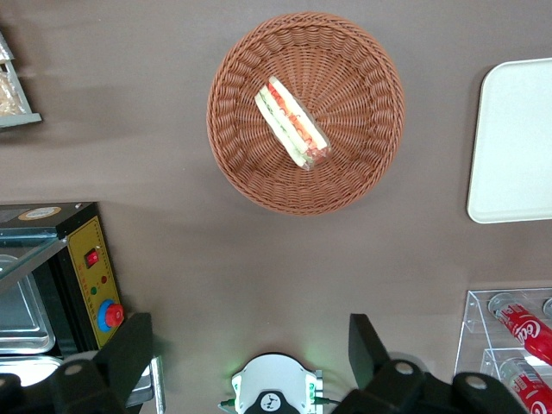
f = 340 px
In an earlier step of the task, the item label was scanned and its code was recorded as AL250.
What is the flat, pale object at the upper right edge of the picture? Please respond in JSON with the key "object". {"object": "white tray"}
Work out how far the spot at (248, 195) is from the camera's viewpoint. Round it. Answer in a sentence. The depth is 54 cm.
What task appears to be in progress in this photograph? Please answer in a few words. Handling food items on a table.
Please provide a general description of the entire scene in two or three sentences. A grey-brown surface holds a round woven basket containing a wrapped sandwich, with a white tray to its right. A black and yellow appliance with a red button stands at the lower left, and a clear container with red bottles is at the lower right. Dark gripper fingers and a white device are visible along the bottom edge.
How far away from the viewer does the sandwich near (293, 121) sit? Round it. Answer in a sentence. That's 46 cm.
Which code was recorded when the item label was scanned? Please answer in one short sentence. The recorded code was AL250.
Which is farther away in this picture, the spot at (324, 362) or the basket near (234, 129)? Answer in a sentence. The spot at (324, 362) lies farther out.
